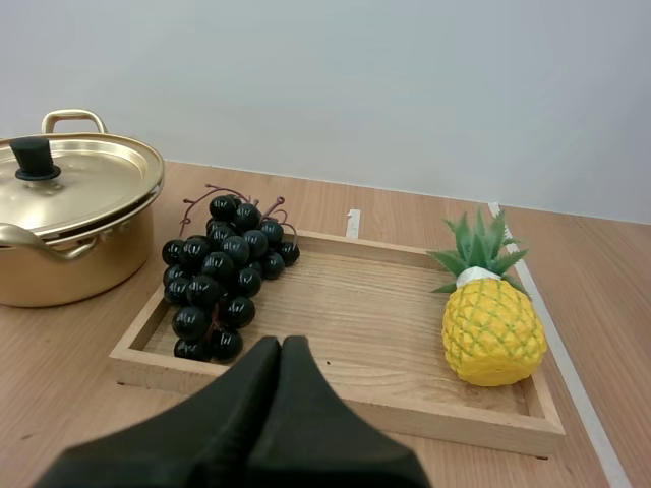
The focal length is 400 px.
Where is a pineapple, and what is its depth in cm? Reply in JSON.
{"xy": [493, 334], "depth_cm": 22.0}
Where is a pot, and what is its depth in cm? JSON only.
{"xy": [77, 192], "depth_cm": 27.7}
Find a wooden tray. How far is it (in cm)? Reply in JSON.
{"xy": [360, 299], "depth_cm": 30.8}
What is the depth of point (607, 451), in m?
0.232
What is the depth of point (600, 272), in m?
0.379
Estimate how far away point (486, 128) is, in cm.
42.7
